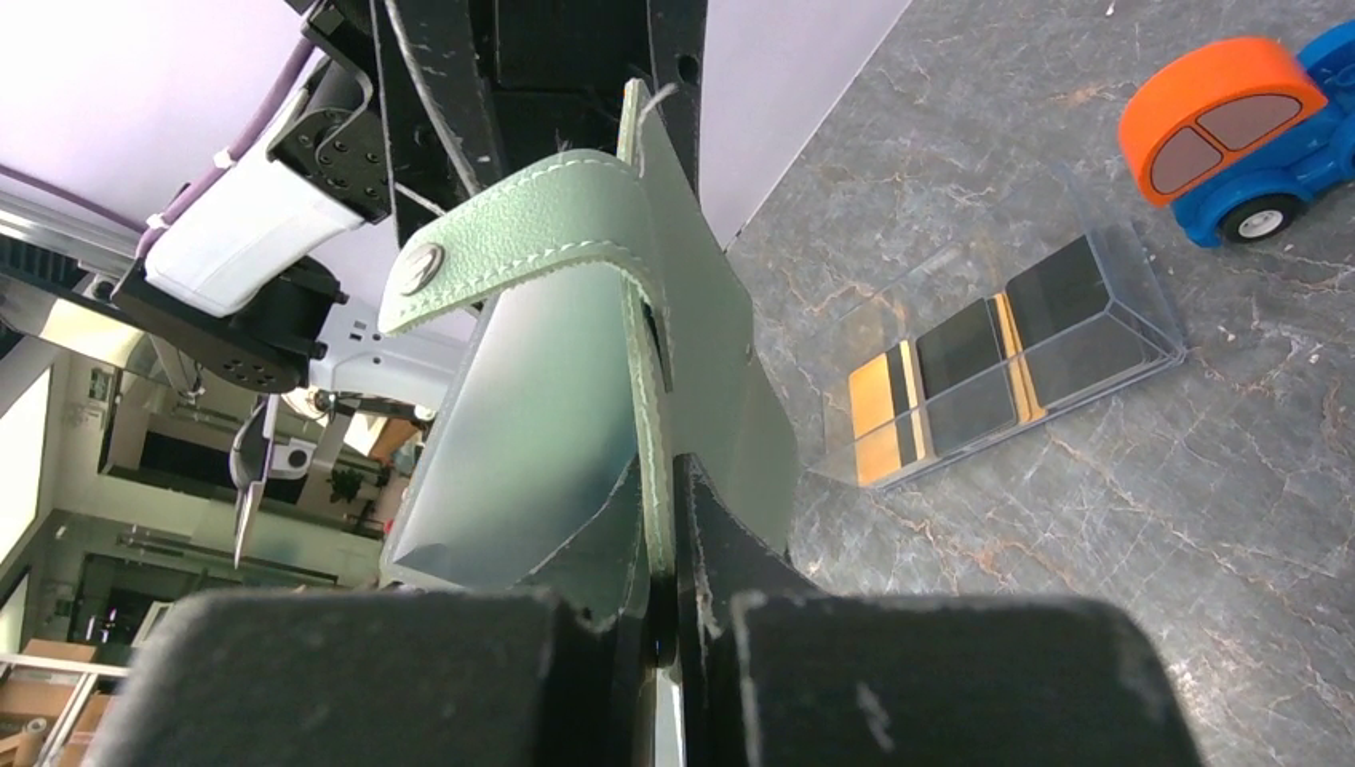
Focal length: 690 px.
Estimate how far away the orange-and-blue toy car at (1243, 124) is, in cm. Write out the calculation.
Actual span ≈ 8.4 cm
Edge pixels: (1230, 41), (1261, 238)
Apparent span = √((1261 - 1230)² + (238 - 41)²) = 199 px
Distance from the camera = focal length · actual span / apparent span = 690 · 8.4 / 199 = 29.1 cm
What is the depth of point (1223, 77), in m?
0.27
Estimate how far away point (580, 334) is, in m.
0.14
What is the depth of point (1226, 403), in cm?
29.2
